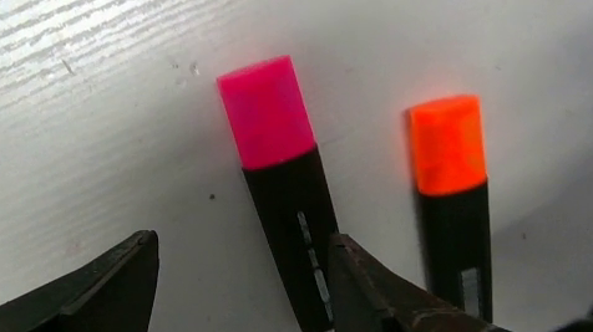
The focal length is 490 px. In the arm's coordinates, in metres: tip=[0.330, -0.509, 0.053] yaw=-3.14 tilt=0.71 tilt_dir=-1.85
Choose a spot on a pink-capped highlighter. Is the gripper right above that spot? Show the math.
Pink-capped highlighter: pixel (263, 102)
Spot straight below the gripper: (223, 215)
Error right in the image ≈ 0.011 m
Error up in the image ≈ 0.041 m
Image right, in the arm's axes = (cos(yaw), sin(yaw)) = (cos(-3.14), sin(-3.14)) = (-1.000, -0.002)
Image up, in the arm's axes = (-sin(yaw), cos(yaw)) = (0.002, -1.000)
Move = error right × image right + error up × image up = 0.011 × (-1.000, -0.002) + 0.041 × (0.002, -1.000) = (-0.011, -0.041) m
Target = tip + move = (0.330, -0.509) + (-0.011, -0.041) = (0.319, -0.550) m
Distance to move = √((-0.011)² + (-0.041)²) = 0.042 m
Lined up (within 0.02 m)? 0.042 ≥ 0.02, so no
